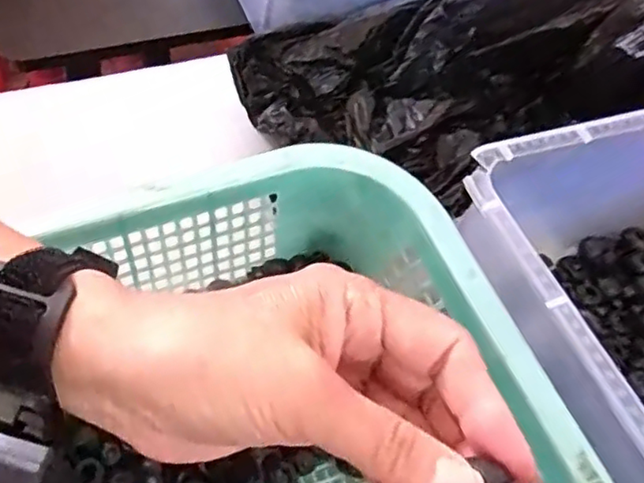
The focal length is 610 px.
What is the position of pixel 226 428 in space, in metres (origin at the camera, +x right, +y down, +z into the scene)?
(-0.031, 0.057, 0.200)

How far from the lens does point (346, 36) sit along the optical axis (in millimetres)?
439

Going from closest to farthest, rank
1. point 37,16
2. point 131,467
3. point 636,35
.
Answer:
1. point 131,467
2. point 636,35
3. point 37,16

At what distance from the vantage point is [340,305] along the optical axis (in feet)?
0.720

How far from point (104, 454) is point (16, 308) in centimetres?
13.0

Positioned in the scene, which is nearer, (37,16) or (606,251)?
(606,251)

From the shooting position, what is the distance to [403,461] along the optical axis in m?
0.204

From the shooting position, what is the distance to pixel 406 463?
0.204 metres

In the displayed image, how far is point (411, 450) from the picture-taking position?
20.5 cm

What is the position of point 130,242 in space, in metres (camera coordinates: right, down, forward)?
(-0.099, 0.001, 0.308)

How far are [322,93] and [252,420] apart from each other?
0.977 feet

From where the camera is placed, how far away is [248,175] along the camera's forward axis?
31.1 centimetres

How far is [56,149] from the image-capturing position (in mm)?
491

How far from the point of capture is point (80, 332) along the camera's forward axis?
20.1 centimetres

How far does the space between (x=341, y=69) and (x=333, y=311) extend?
0.881 feet

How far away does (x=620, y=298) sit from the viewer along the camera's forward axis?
0.452 meters

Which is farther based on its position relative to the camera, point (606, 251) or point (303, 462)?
point (606, 251)

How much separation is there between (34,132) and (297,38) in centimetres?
23.1

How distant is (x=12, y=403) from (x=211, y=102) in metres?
0.359

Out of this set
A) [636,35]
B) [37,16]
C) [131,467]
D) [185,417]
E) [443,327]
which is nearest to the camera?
[185,417]

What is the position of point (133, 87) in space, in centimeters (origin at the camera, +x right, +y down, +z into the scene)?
(-15.5, -12.6, 47.5)

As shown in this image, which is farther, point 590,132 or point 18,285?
point 590,132

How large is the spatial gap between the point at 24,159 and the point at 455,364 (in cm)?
40.8
